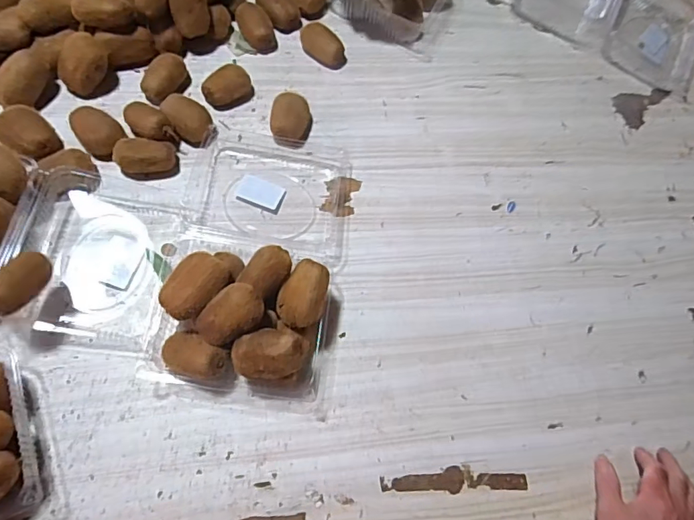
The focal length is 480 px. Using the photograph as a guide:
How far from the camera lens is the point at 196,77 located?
697mm

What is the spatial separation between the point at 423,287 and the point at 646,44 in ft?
1.976

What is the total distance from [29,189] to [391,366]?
0.477m

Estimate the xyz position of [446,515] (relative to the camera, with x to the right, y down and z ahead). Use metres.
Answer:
(0.112, 0.290, 0.544)

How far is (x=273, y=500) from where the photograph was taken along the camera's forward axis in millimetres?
524

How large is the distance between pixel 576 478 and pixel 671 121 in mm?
582

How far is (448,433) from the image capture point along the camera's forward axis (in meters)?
0.574

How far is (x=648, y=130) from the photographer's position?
0.770 m

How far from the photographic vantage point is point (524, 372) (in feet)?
2.018

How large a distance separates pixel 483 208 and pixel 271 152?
1.017ft

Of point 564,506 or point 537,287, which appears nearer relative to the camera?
point 564,506

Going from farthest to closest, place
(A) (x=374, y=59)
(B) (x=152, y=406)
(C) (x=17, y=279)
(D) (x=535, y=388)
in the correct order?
1. (A) (x=374, y=59)
2. (D) (x=535, y=388)
3. (B) (x=152, y=406)
4. (C) (x=17, y=279)

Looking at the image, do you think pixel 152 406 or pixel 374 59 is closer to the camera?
pixel 152 406

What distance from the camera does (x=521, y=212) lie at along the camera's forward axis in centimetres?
69.0

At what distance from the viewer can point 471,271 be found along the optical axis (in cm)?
65.0

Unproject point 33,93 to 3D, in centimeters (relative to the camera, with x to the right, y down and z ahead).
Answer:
(-41.2, -21.9, 62.1)

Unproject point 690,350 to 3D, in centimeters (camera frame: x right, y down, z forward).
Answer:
(46.1, 12.1, 65.3)

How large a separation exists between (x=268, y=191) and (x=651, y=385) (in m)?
0.559

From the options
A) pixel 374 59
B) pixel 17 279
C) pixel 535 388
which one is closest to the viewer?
pixel 17 279

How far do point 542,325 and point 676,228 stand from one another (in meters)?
0.277

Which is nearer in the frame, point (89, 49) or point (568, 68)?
point (89, 49)

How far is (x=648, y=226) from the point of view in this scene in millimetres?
712

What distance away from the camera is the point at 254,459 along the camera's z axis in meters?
0.538
